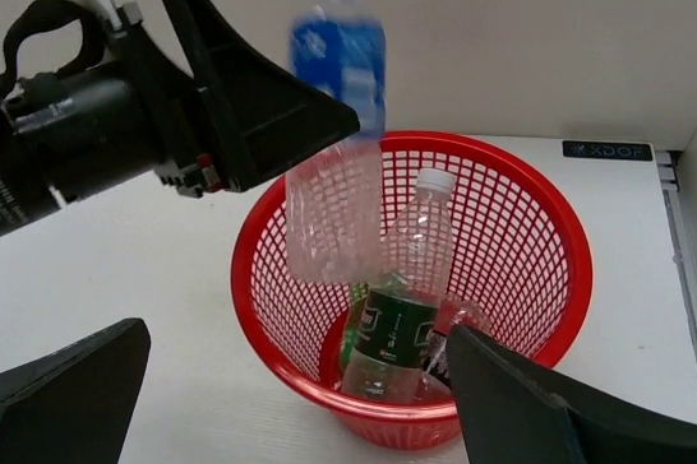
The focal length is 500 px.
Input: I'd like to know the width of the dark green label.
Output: 2.2 in
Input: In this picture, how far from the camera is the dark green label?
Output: 15.9 in
